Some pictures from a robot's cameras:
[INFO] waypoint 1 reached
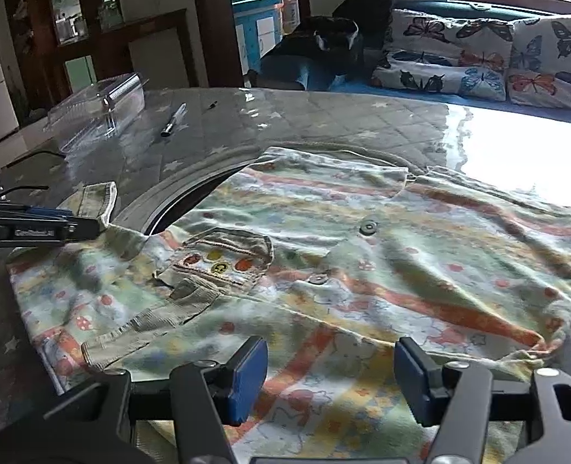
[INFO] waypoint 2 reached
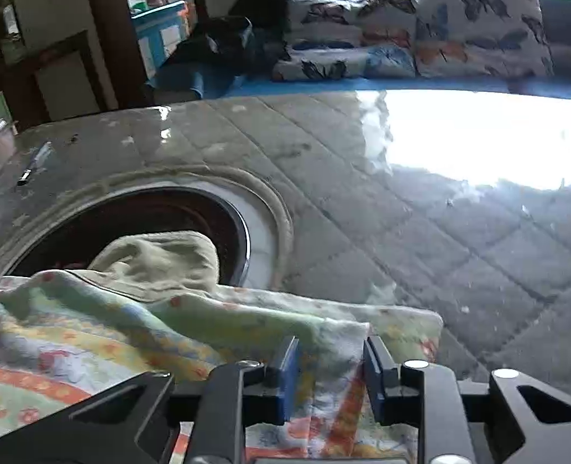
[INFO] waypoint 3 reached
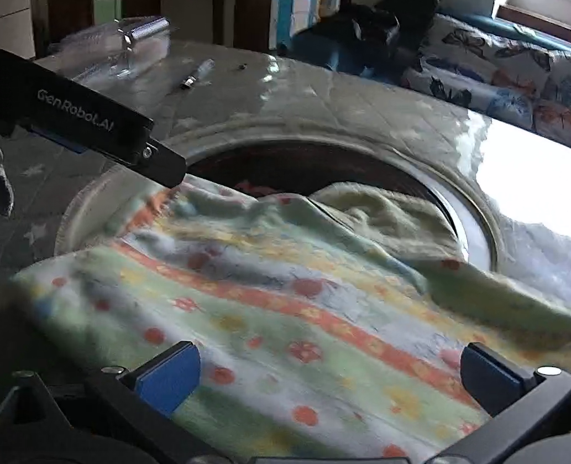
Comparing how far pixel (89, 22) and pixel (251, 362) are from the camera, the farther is pixel (89, 22).
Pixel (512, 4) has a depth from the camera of 191.1 centimeters.
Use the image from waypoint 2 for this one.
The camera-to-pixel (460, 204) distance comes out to 26.6 centimeters.
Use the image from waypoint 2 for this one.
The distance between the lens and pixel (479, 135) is 34.2 centimeters.
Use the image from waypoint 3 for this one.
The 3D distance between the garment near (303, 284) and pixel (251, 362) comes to 5.1 centimeters.
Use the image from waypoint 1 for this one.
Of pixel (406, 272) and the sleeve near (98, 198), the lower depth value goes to pixel (406, 272).
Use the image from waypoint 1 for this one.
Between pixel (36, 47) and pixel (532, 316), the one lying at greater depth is pixel (36, 47).
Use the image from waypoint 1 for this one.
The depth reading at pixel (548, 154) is 38.7 centimeters.
